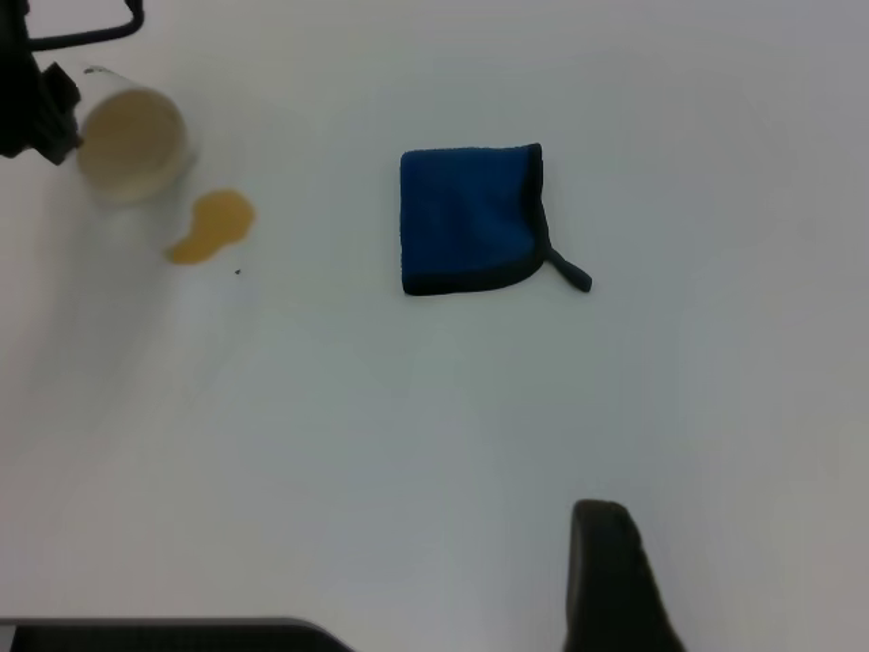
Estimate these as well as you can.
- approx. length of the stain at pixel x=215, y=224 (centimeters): 7
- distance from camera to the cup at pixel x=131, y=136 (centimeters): 63
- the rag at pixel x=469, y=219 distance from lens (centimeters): 60
